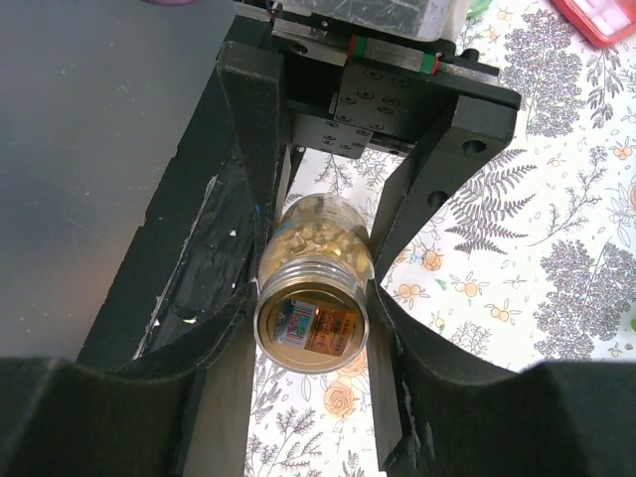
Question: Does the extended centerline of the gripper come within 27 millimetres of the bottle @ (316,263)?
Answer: Yes

